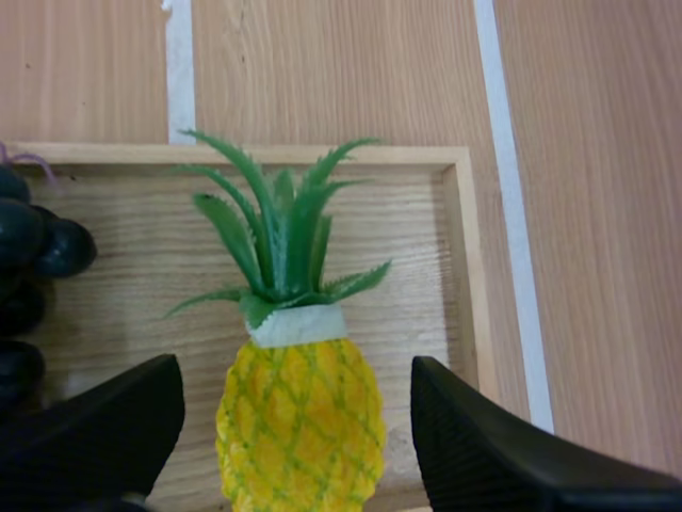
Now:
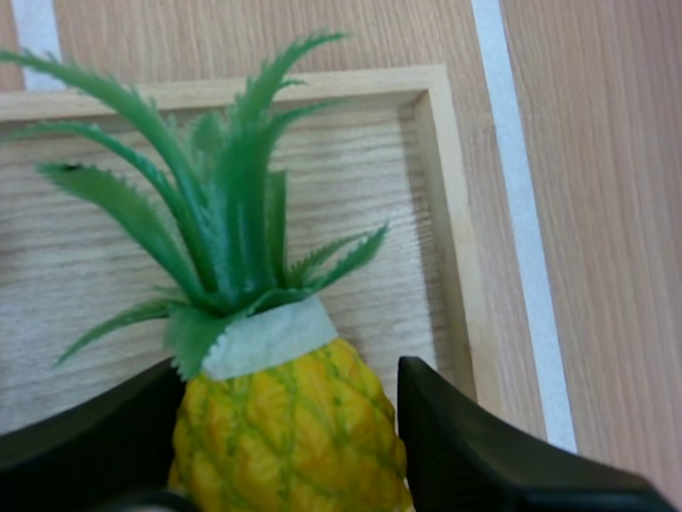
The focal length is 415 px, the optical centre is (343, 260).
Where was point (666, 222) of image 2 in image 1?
[632, 275]
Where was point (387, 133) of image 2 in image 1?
[422, 192]
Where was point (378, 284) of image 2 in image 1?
[409, 301]
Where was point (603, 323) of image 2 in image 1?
[580, 350]
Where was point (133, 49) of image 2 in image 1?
[245, 118]
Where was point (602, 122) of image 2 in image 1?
[583, 195]
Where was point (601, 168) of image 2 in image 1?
[581, 229]
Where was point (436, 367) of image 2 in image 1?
[450, 368]
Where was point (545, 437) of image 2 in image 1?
hidden
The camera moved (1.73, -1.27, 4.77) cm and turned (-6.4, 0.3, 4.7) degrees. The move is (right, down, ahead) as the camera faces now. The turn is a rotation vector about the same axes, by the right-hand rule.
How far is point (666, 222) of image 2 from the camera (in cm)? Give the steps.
In image 1: (632, 275)
Lens distortion: small
With the camera's turn undone = (632, 275) rotated by (6.4, -0.3, -4.7) degrees = (629, 205)
Disparity in x = 629 - 666 = -37 px
Pixels from centre = 629 - 343 = 286 px
Depth = (focal length × move right - pixels from centre × move ahead) / disparity = (415 × 1.73 - 286 × 4.77) / (-37) = (717.95 - 1364.22) / (-37) = -646.27 / (-37) = 17.5 cm
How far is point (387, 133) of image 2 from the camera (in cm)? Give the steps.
In image 1: (422, 192)
Lens distortion: small
With the camera's turn undone = (422, 192) rotated by (6.4, -0.3, -4.7) degrees = (414, 137)
Disparity in x = 414 - 387 = 27 px
Pixels from centre = 414 - 343 = 71 px
Depth = (focal length × move right - pixels from centre × move ahead) / disparity = (415 × 1.73 - 71 × 4.77) / 27 = (717.95 - 338.67) / 27 = 379.28 / 27 = 14.0 cm
